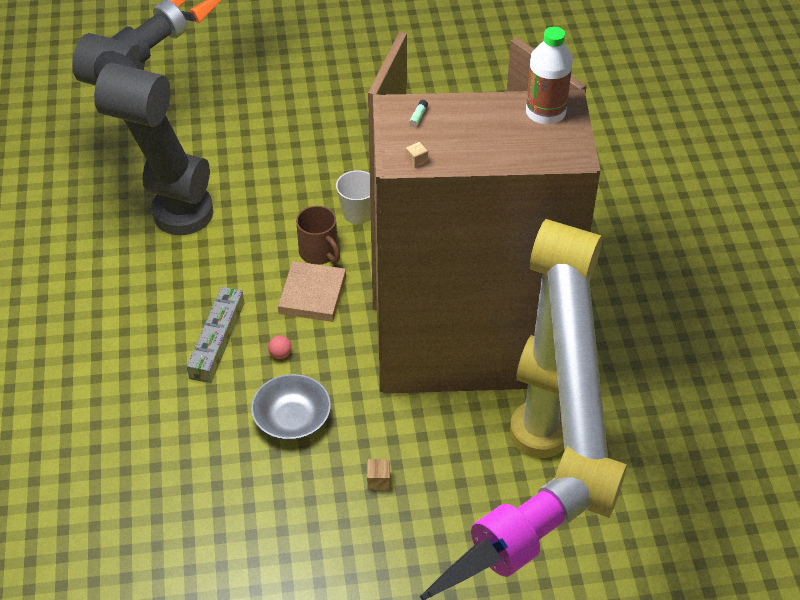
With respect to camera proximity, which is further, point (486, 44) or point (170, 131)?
point (486, 44)

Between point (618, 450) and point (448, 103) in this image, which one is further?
point (618, 450)

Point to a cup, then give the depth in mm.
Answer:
(355,196), 2645 mm

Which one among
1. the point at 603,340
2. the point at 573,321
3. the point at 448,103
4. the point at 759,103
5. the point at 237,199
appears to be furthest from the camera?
the point at 759,103

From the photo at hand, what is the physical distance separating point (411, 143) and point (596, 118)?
93.6 centimetres

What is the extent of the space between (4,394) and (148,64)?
3.013ft

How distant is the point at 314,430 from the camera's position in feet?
7.424

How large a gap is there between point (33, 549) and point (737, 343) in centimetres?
129.2

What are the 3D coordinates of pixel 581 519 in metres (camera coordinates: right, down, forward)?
(0.301, 0.364, 2.190)

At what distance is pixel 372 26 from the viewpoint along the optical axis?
302.7 cm

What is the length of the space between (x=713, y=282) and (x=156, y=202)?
109.7 centimetres

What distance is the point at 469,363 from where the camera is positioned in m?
2.298

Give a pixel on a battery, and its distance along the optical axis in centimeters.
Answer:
(418,113), 201.8 centimeters

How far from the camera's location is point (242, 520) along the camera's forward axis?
218.7 centimetres

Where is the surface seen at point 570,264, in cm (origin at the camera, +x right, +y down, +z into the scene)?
(24.6, -5.1, 190.5)

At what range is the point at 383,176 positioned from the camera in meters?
1.950

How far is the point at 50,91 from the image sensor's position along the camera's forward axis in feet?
9.448

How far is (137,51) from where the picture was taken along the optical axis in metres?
2.419

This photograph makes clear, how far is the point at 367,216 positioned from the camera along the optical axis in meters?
2.613
